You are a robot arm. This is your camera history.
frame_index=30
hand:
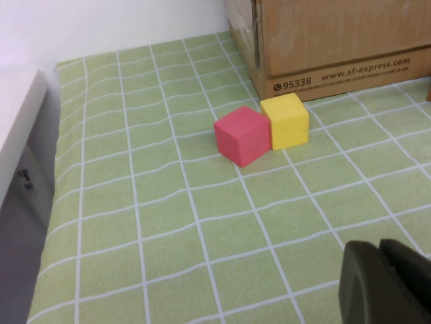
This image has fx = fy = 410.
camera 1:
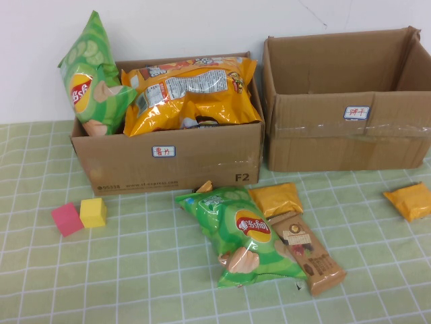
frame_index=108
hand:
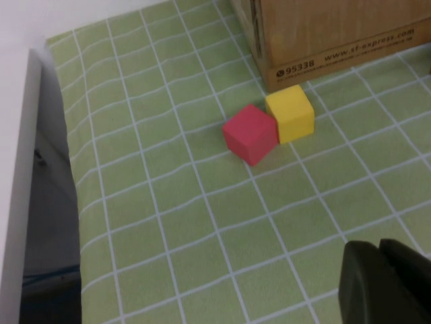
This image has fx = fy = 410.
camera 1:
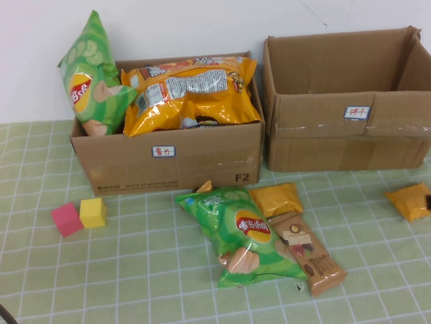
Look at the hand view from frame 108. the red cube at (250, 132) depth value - 15.4 in
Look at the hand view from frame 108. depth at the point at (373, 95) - 17.2 in
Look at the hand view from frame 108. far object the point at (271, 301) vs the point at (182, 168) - The point at (182, 168)
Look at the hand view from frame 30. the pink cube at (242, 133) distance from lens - 14.7 in
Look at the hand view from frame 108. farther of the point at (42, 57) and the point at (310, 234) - The point at (42, 57)
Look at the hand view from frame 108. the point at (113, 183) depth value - 17.2 in
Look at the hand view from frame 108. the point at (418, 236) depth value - 13.6 in
